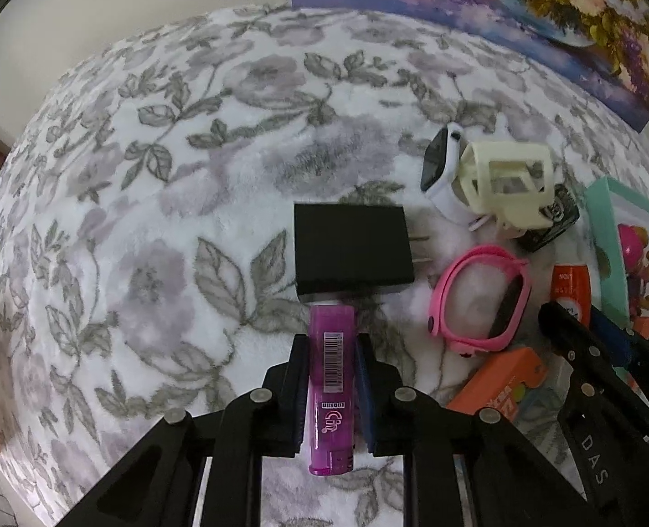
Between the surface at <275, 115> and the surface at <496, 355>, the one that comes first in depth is the surface at <496, 355>.
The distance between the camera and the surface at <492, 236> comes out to 0.146 metres.
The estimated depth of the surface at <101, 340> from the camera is 0.132 metres.
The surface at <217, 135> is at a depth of 0.171 metres.
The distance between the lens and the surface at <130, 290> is 0.140 metres.
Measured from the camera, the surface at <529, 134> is 0.165 metres away.
